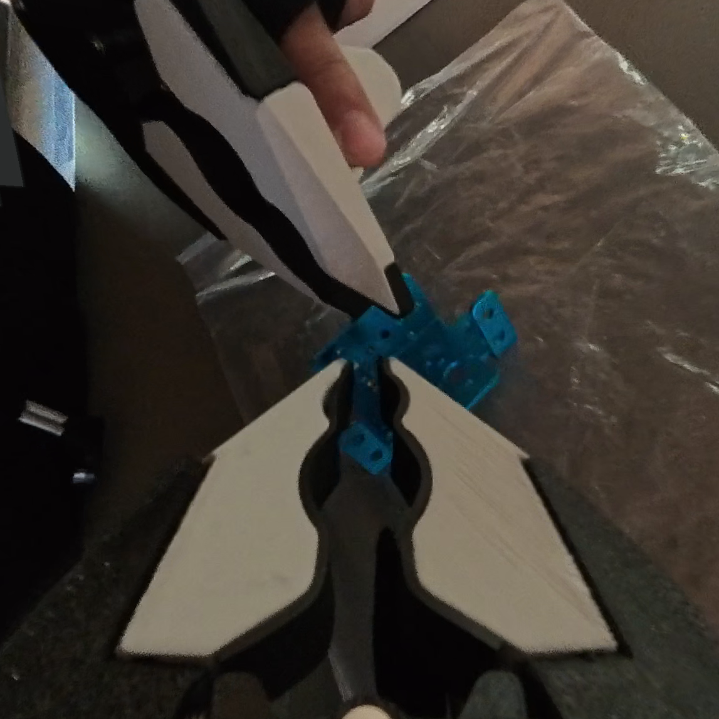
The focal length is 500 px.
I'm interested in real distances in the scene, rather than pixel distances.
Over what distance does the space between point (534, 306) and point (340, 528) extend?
96 mm

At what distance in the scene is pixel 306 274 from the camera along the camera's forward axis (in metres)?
0.163

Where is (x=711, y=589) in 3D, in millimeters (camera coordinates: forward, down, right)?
(118, 58, 88)

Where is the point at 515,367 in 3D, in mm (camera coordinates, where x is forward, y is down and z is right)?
(158, 4, 50)

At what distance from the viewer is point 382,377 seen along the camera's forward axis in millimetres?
132

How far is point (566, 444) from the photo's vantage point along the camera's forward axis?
5.66 inches

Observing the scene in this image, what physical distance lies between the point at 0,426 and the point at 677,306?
0.247m

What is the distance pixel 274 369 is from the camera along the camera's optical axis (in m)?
0.197

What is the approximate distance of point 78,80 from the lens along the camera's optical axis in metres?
0.177

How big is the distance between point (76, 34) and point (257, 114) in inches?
2.88

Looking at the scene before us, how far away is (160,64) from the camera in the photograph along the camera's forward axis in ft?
0.474

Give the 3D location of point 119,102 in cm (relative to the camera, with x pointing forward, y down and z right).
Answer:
(17.3, -7.9, -7.5)

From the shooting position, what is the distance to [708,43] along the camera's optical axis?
16.8 cm

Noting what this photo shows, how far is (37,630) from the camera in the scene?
63 millimetres

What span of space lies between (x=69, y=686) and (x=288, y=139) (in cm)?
11.9

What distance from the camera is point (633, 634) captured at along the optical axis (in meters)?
0.060
